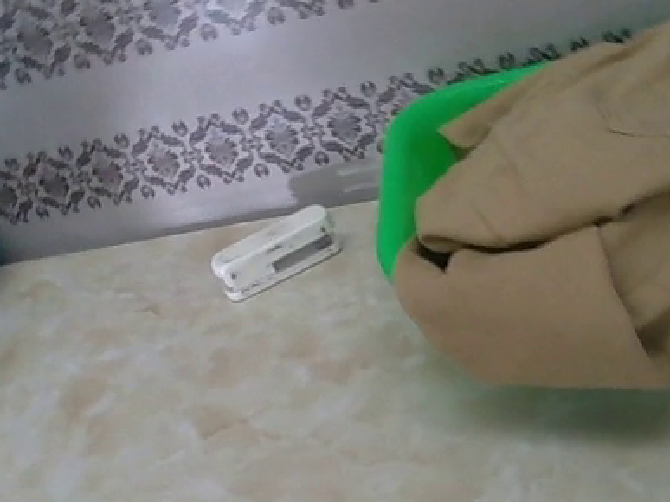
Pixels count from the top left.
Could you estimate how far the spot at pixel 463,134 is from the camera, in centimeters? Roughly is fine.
roughly 52 centimeters
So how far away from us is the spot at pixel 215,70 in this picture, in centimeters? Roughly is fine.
roughly 60 centimeters
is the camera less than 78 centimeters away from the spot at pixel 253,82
yes
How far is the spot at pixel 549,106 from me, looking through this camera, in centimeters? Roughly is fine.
roughly 43 centimeters
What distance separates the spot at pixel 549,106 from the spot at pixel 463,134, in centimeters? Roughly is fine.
roughly 10 centimeters
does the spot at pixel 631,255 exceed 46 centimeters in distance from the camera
no
